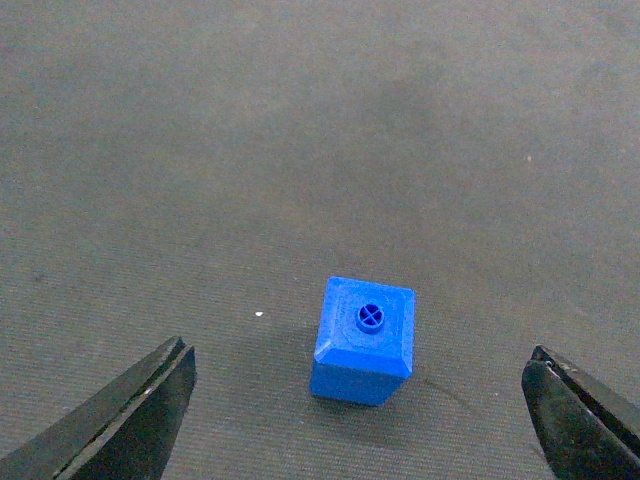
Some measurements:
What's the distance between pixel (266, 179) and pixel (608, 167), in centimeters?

31.8 centimeters.

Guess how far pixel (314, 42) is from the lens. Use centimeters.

46.0 centimeters.

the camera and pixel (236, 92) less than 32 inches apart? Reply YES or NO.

YES.

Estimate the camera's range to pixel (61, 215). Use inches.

11.6 inches.

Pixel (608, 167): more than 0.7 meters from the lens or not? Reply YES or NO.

NO.

